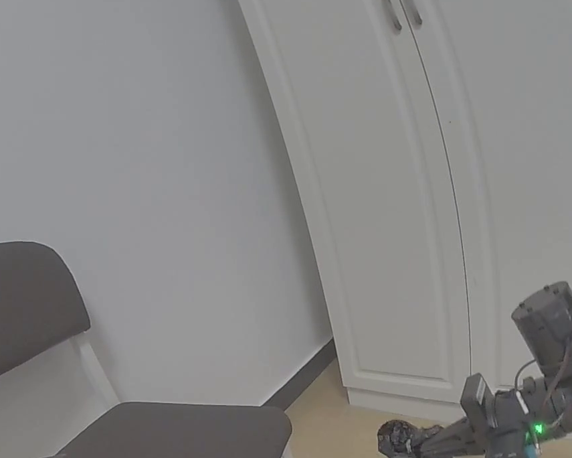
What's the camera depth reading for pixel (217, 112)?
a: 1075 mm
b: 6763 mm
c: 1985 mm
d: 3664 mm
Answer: a
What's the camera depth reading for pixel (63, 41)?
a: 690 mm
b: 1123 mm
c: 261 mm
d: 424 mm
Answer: a
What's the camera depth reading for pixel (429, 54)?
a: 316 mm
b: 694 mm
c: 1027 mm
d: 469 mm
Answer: b
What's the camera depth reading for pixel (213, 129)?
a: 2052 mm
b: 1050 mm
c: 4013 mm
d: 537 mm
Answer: b
